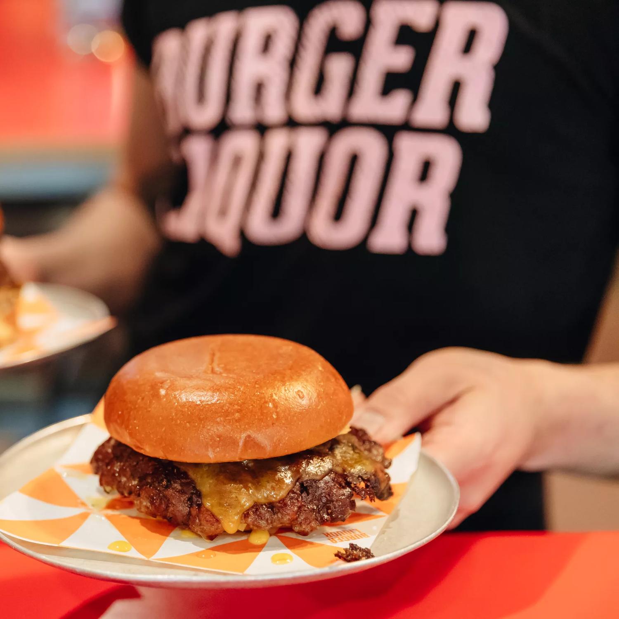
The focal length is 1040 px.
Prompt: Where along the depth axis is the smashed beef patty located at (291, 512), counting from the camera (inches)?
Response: Approximately 17.3 inches

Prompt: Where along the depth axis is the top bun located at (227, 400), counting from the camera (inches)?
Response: Approximately 17.2 inches

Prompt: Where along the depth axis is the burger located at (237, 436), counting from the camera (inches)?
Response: Approximately 17.0 inches

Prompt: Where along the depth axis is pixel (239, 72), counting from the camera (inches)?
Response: Approximately 25.9 inches

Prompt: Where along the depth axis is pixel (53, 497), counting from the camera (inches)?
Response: Approximately 18.3 inches

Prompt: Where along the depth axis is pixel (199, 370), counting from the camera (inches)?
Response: Approximately 18.0 inches

